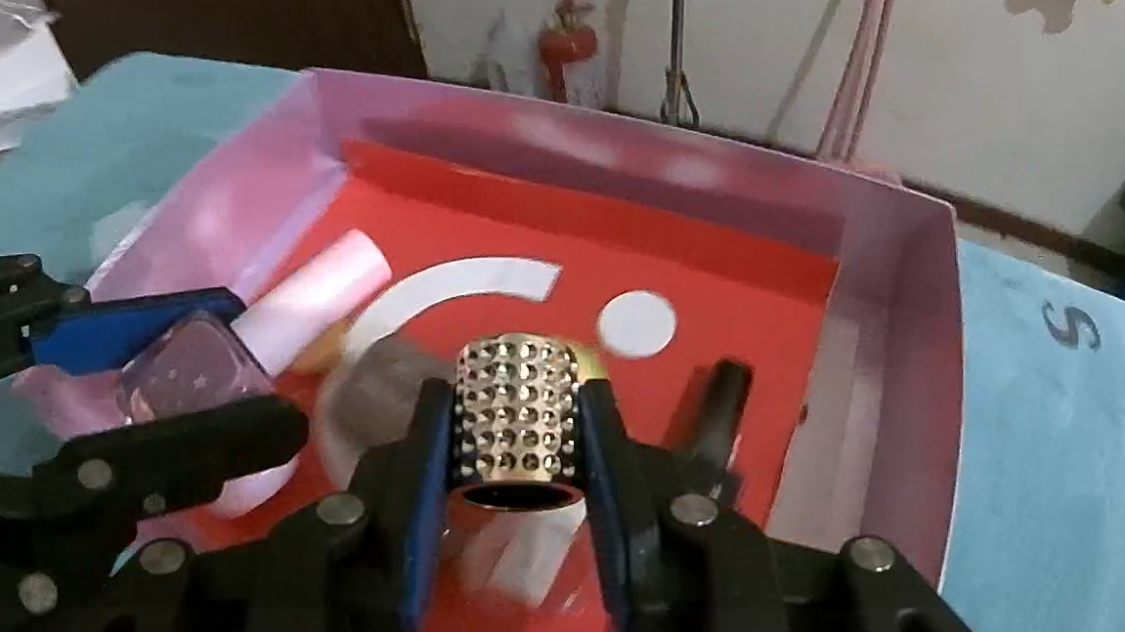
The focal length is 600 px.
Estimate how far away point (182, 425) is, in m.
0.101
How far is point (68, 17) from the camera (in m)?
0.642
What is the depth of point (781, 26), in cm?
104.4
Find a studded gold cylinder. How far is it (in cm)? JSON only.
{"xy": [517, 409], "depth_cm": 10.6}
